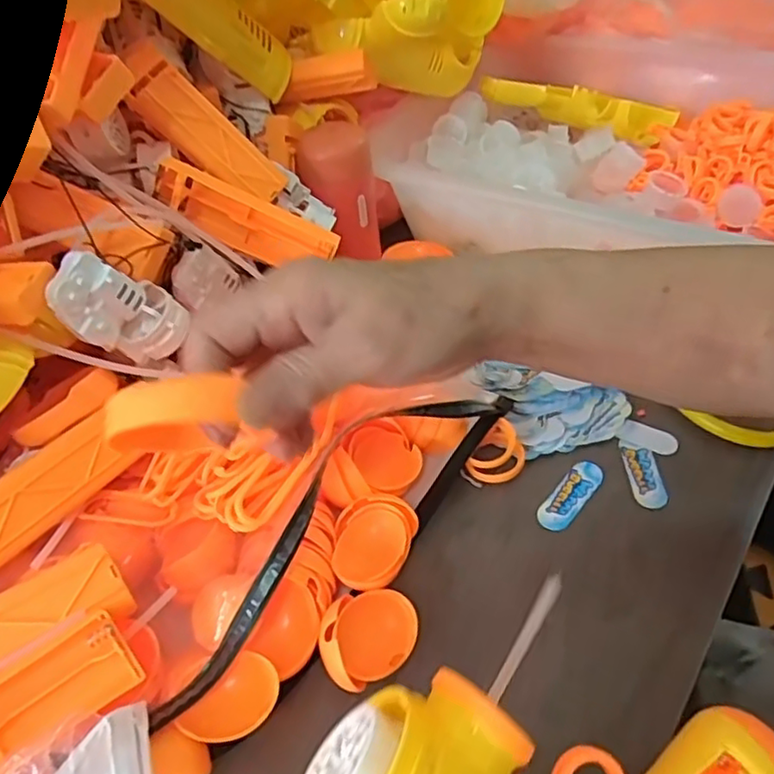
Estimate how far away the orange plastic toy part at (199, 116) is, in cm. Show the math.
Edges: (123, 53), (272, 201)
Actual size: about 12.8 cm
Size in the image = sqrt((272 - 123)^2 + (201 - 53)^2) = 210 px
Focal length: about 630 px
Depth = focal length * actual size / size in the image = 630 * 12.8 / 210 = 38.4 cm
